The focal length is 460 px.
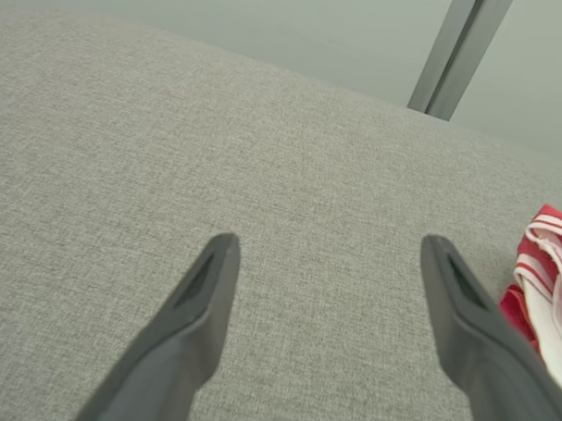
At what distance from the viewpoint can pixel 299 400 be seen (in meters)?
0.173

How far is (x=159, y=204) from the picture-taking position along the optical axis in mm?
237

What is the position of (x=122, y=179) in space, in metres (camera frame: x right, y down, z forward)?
(-0.082, -0.016, 0.244)

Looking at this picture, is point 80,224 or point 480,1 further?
point 480,1

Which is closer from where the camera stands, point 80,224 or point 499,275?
point 80,224

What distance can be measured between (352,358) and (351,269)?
0.051 metres

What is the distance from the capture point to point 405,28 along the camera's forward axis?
2.164 ft

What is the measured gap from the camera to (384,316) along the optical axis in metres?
0.211

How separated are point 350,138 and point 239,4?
432 mm

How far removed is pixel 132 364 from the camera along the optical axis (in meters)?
0.071

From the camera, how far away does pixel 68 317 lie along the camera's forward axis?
0.180 m

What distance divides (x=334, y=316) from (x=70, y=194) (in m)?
0.142

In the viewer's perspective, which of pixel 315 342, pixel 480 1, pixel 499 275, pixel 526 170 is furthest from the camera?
pixel 480 1

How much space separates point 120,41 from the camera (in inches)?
15.47

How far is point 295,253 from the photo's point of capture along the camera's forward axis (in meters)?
0.230

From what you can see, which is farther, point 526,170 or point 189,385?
point 526,170

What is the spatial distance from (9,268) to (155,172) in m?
0.089

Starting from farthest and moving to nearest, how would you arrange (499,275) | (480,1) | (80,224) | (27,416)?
1. (480,1)
2. (499,275)
3. (80,224)
4. (27,416)

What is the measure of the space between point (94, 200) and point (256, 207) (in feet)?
0.268

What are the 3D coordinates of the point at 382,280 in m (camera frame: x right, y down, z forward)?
(0.054, 0.036, 0.228)

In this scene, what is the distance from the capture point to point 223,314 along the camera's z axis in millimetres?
87

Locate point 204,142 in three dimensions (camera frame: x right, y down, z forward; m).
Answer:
(-0.046, -0.043, 0.288)

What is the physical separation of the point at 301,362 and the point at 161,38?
34.6cm
